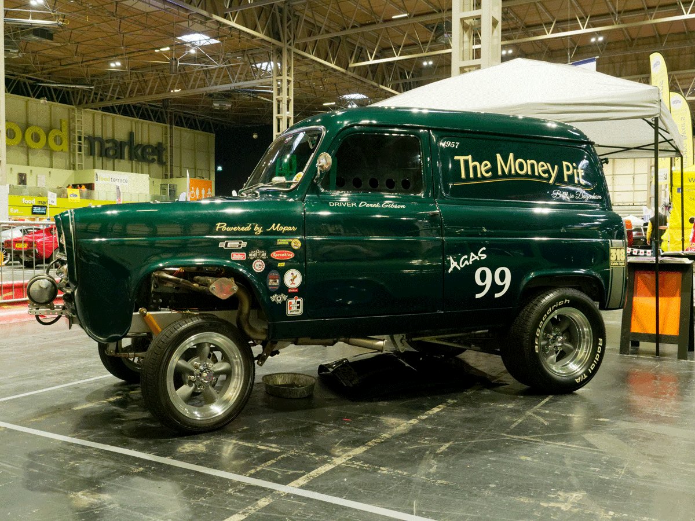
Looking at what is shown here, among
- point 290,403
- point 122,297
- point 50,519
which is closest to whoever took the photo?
point 50,519

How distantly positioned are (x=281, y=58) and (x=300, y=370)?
20813 millimetres

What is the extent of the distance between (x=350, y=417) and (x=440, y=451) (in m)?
0.92

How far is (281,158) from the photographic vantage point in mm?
4965

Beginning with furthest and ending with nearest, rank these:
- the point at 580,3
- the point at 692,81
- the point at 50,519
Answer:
the point at 692,81 > the point at 580,3 > the point at 50,519

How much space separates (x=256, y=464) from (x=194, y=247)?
1.44 m

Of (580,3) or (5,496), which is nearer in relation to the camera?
(5,496)

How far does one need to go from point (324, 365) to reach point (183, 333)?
2068 millimetres

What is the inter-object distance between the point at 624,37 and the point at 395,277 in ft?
87.4

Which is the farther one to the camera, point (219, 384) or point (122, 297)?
point (219, 384)

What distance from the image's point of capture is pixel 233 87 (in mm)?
29000

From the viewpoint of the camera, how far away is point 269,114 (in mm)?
42625

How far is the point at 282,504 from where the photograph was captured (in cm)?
314

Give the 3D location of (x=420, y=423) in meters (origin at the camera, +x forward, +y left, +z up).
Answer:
(4.48, -0.53, -1.17)

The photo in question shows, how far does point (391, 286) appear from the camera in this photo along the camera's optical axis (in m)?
4.65

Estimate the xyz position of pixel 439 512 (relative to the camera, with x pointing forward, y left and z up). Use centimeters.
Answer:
(305, -45, -123)

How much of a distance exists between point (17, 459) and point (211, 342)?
133 cm

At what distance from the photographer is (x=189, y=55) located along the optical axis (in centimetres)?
2941

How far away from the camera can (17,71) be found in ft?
106

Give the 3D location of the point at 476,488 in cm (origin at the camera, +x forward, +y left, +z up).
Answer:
(334, -69, -122)

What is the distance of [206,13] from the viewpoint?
20859 millimetres

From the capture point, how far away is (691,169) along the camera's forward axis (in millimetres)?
16969
